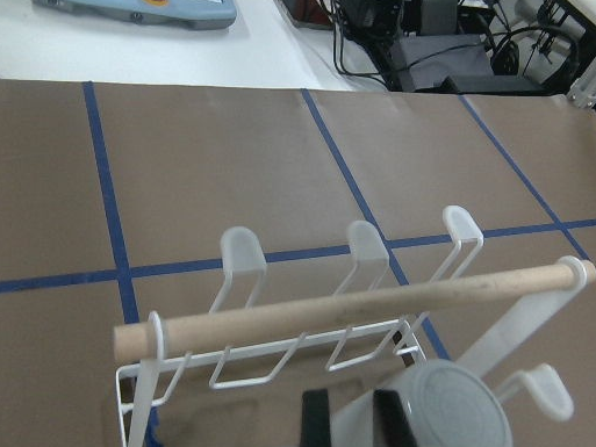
Ranking point (342,439) and point (54,376) by distance from the camera, which comes out farther?

point (54,376)

Length of the straight line joining point (295,386) and point (354,167)? A rough figure will do.

approximately 27 cm

So how far away from us is point (295,386) in this picture? A rough figure will do.

approximately 39 cm

Relative to the camera, is point (354,167) nearer than point (438,76)? Return a boolean.

true

